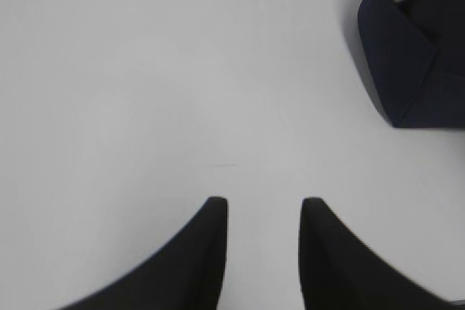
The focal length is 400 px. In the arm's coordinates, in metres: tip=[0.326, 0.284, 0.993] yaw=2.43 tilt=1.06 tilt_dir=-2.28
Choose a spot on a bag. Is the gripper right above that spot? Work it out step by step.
Bag: at (440, 16)
Spot straight below the gripper: below the image
Offset right in the image ≈ 0.163 m
Offset up in the image ≈ 0.279 m
Image right, in the arm's axes = (cos(yaw), sin(yaw)) = (cos(2.43), sin(2.43)) = (-0.757, 0.653)
Image up, in the arm's axes = (-sin(yaw), cos(yaw)) = (-0.653, -0.757)
Move = offset right × image right + offset up × image up = 0.163 × (-0.757, 0.653) + 0.279 × (-0.653, -0.757) = (-0.306, -0.105) m
Goal = tip + move = (0.326, 0.284) + (-0.306, -0.105) = (0.020, 0.179) m
Distance to move = √((-0.306)² + (-0.105)²) = 0.324 m
Lined up (within 0.02 m)? 0.324 ≥ 0.02, so no
